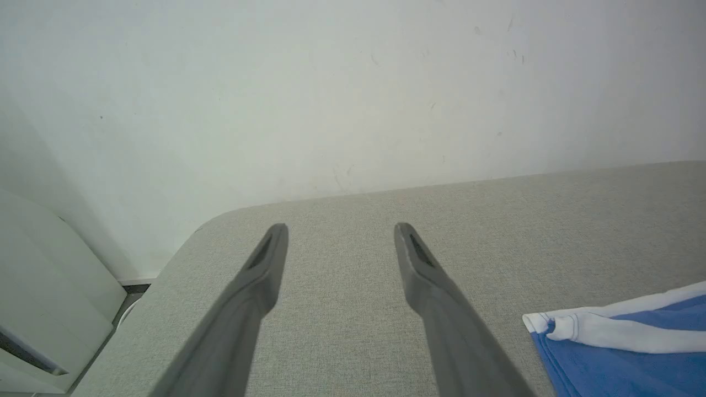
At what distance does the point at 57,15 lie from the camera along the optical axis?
1.640ft

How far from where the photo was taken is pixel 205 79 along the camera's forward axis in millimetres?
566

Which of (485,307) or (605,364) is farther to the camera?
(485,307)

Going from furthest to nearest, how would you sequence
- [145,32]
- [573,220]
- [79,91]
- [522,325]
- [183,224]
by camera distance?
1. [183,224]
2. [79,91]
3. [145,32]
4. [573,220]
5. [522,325]

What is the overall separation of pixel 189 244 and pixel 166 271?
70 millimetres

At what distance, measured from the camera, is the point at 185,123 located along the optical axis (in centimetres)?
61.9

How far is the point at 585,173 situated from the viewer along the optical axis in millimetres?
475

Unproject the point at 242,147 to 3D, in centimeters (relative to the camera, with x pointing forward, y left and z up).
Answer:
(64.8, 25.6, 10.9)

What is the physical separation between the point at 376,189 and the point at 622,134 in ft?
1.936

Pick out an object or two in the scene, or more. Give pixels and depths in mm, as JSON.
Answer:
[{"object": "plain white wall", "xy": [331, 82], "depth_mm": 564}]

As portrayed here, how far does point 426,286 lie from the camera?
0.070m

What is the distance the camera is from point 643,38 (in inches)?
19.50

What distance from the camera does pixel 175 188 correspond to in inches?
28.23

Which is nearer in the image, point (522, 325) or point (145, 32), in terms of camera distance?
point (522, 325)

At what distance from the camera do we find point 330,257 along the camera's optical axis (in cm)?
36.9

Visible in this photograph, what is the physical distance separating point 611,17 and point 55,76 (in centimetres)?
115.5

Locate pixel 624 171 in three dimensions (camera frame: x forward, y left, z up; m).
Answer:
(0.465, -0.494, 0.039)

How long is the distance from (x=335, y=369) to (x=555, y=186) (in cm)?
44.3
